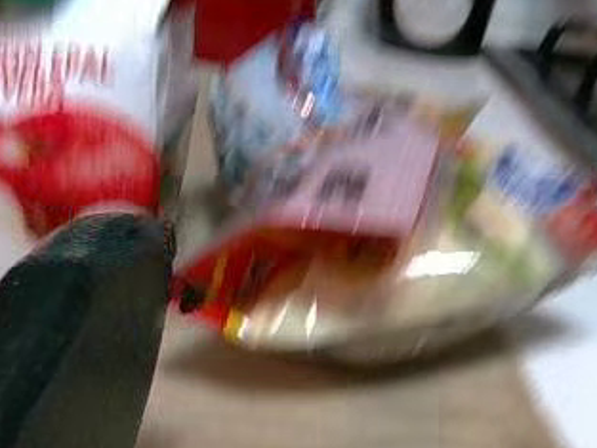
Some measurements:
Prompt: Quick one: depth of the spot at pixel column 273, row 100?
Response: 20.1 centimeters or so.

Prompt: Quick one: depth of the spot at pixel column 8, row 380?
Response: 6.5 centimeters or so.

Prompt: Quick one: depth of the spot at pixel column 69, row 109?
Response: 16.5 centimeters or so.

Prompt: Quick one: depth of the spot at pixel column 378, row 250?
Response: 15.2 centimeters or so.

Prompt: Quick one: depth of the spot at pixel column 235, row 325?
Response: 15.0 centimeters or so.

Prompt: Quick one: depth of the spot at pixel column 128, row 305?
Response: 8.6 centimeters or so.

